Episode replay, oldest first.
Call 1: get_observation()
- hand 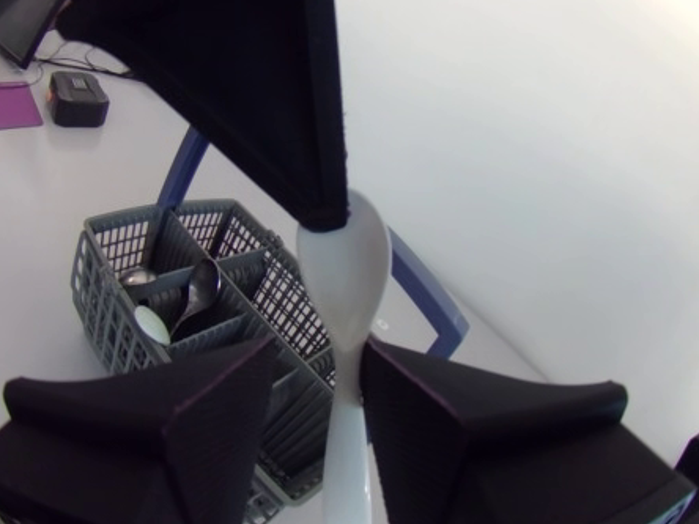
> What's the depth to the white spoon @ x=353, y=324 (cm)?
Its depth is about 10.1 cm.
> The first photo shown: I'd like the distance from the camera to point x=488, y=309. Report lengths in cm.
Somewhere near 70.2 cm.
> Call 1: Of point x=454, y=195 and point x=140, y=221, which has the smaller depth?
point x=140, y=221
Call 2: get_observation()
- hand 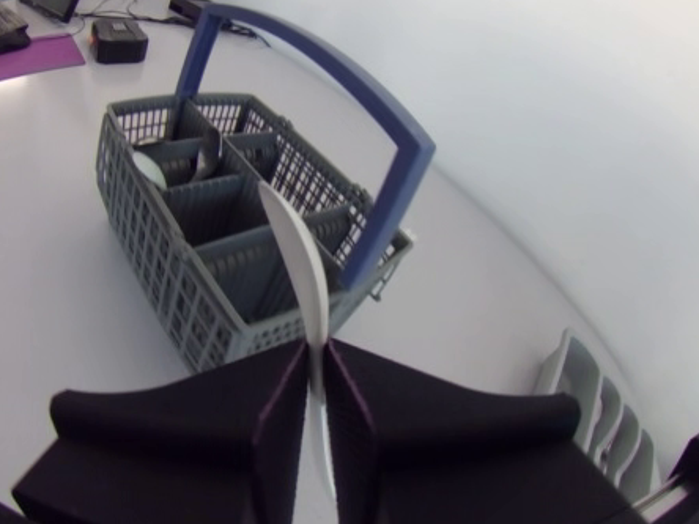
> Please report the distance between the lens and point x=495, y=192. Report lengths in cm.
66.6 cm, roughly.
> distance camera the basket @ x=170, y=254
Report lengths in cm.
Approximately 17.4 cm.
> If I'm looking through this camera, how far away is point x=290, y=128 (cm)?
About 29.4 cm from the camera.
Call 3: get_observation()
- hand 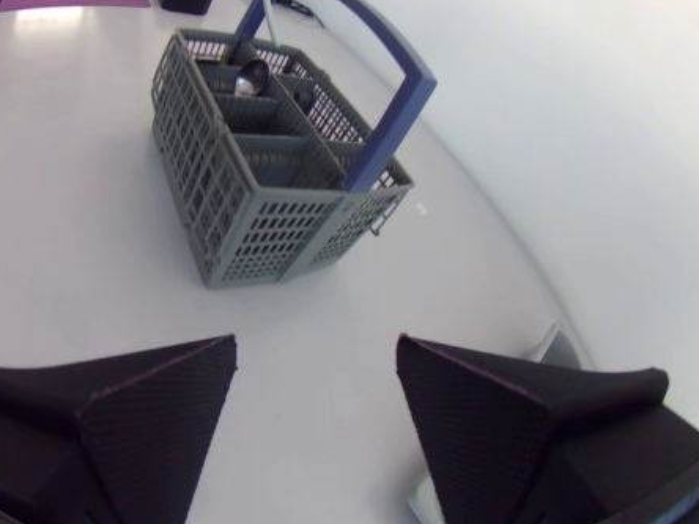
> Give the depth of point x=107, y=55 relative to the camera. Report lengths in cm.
The depth is 34.9 cm.
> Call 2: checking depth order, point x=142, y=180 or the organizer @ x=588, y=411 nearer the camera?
Point x=142, y=180 is closer.
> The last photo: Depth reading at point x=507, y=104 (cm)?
It's about 63.7 cm away.
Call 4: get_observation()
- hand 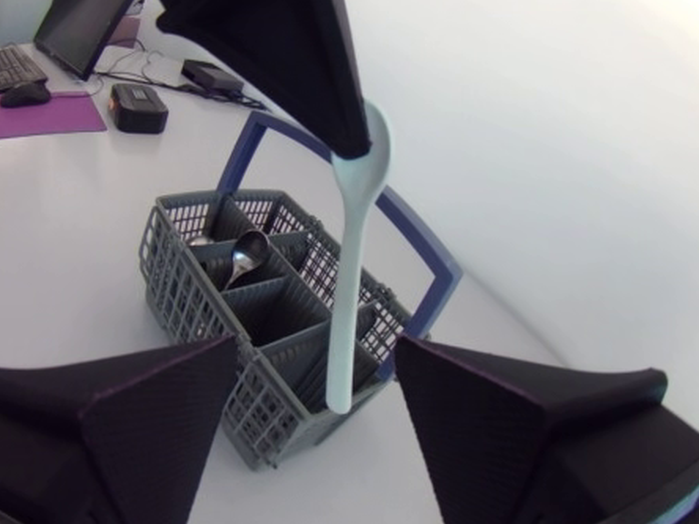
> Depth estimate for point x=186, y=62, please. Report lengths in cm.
Its depth is about 99.5 cm.
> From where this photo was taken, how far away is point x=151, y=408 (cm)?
Estimated at 5.9 cm.
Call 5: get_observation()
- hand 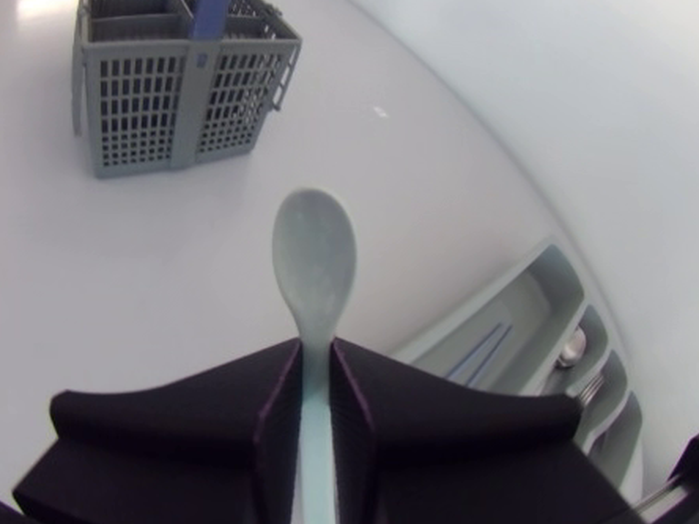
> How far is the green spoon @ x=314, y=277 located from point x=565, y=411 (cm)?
The distance is about 7.0 cm.
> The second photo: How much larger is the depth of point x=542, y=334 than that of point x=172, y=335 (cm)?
Depth difference is 28.5 cm.
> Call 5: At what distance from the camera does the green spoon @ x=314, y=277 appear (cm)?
Close to 9.6 cm.
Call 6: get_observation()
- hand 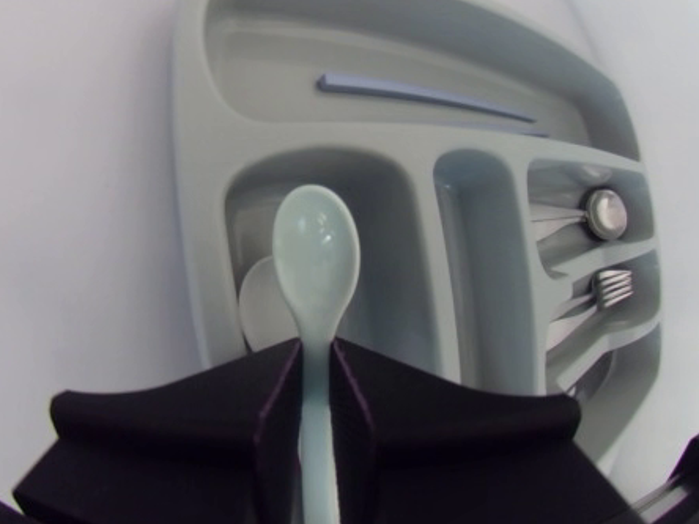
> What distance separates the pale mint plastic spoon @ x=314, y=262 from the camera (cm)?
Somewhere near 9.6 cm.
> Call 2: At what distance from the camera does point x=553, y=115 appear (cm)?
Somewhere near 54.3 cm.
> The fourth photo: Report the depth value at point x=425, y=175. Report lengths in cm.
Somewhere near 77.8 cm.
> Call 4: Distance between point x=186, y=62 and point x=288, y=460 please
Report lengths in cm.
It's about 122.9 cm.
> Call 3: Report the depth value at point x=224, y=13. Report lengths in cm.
Estimated at 62.2 cm.
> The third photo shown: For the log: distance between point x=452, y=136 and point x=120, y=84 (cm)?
My estimate is 65.5 cm.
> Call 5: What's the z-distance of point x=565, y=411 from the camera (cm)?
Somewhere near 4.1 cm.
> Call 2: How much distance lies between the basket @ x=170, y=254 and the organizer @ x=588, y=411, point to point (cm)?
It comes to 46.8 cm.
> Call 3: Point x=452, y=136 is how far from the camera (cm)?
Approximately 74.0 cm.
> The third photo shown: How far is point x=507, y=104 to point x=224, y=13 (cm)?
Around 64.6 cm, point to point.
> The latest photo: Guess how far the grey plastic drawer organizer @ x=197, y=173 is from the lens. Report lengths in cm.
Approximately 8.7 cm.
